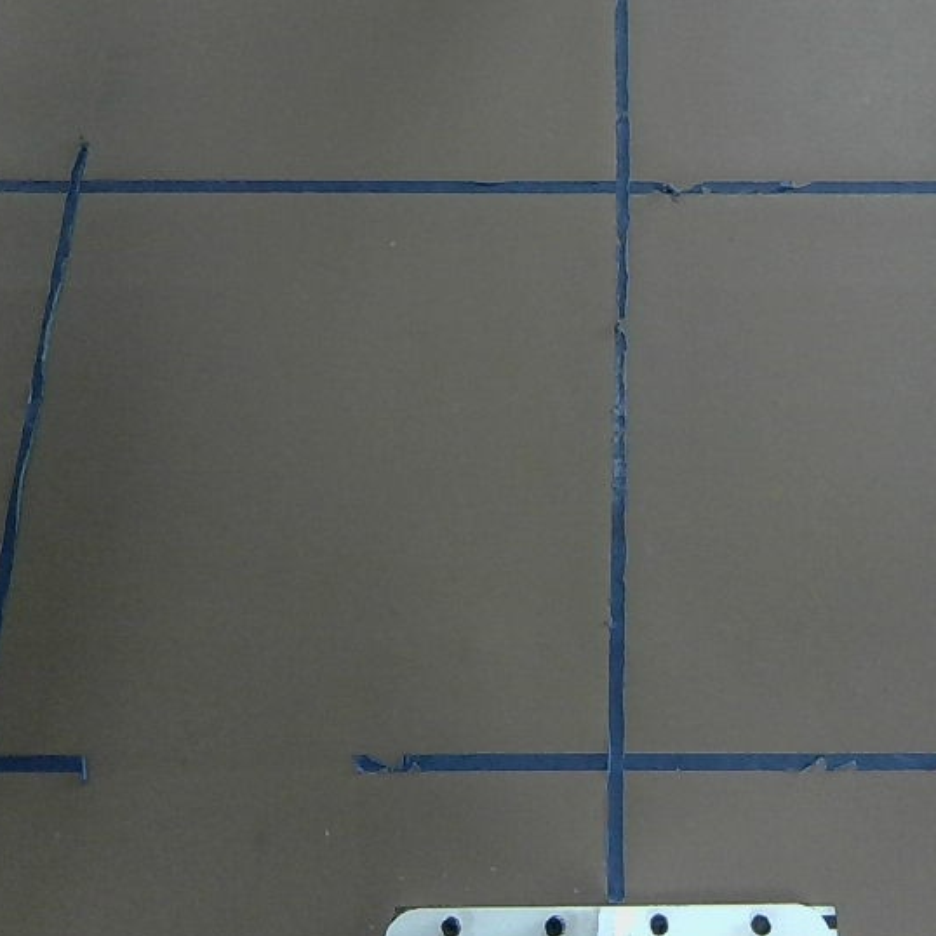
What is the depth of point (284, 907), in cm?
72.8
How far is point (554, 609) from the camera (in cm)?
78.9
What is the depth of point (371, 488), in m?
0.820
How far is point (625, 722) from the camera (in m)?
0.765
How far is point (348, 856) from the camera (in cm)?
73.6
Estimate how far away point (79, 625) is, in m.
0.786
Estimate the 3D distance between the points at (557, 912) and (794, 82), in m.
0.598
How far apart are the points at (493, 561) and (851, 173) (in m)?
0.382
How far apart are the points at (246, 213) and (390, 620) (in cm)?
31.7
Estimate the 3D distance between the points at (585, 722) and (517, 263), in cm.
32.0
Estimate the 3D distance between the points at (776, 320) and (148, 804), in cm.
50.9
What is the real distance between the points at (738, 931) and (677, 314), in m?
0.394
